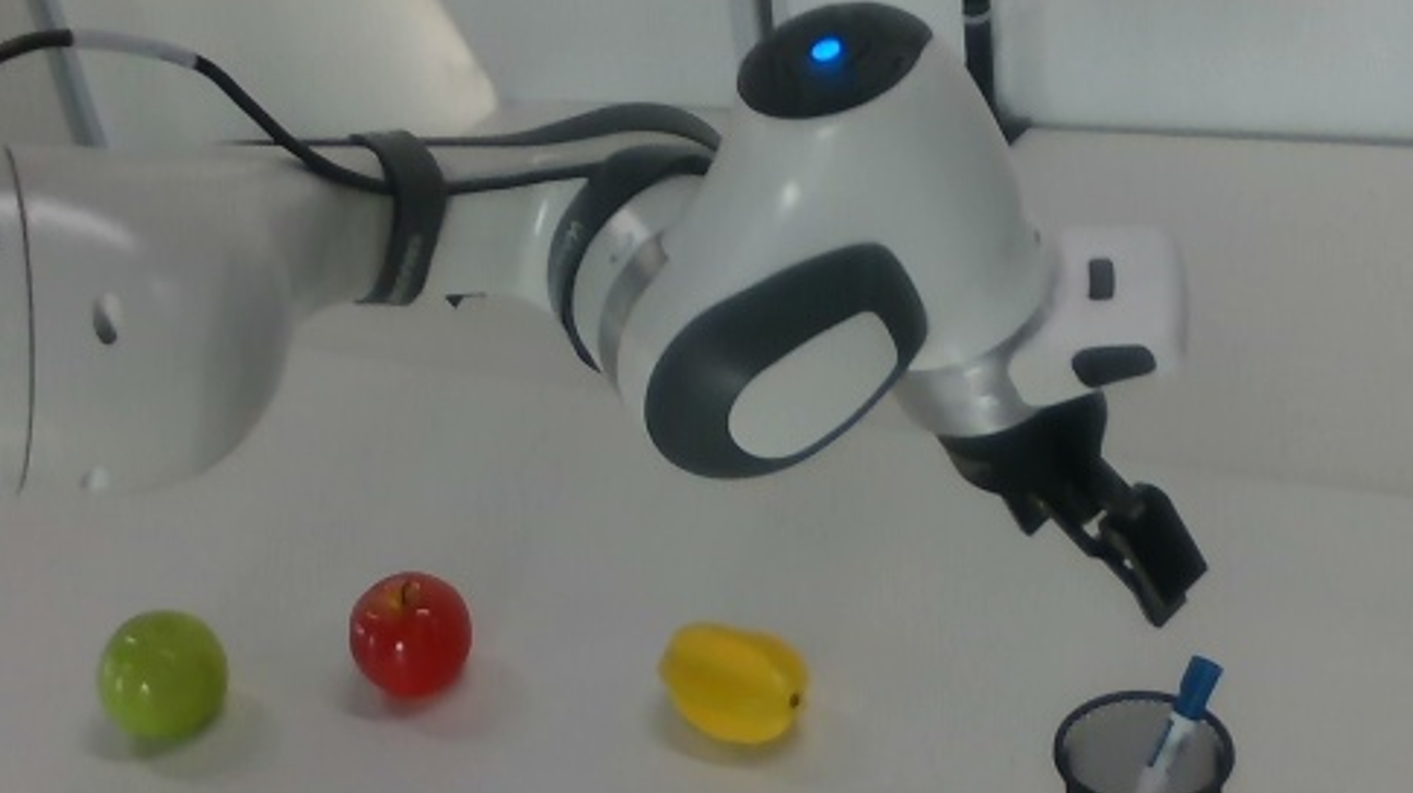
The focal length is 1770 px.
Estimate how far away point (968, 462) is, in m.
0.768
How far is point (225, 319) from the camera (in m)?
0.541
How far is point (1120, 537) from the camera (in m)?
0.763
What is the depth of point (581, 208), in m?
0.695
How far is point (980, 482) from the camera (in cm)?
77.9
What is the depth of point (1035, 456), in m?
0.754
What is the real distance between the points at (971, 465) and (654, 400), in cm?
18.1
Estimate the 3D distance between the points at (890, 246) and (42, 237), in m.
0.288
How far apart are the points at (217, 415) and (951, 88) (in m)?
0.277
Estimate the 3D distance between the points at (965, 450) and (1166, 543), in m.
0.100
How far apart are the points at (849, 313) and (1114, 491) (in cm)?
20.0
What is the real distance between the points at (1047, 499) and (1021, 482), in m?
0.037
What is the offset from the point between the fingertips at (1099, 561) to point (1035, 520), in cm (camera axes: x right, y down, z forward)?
-2.7, -2.0, 2.7
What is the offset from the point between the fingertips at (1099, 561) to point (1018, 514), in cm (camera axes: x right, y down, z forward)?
-3.8, -2.3, 1.7
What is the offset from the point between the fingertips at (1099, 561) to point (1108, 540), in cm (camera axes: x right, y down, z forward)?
-1.1, -1.2, -7.5
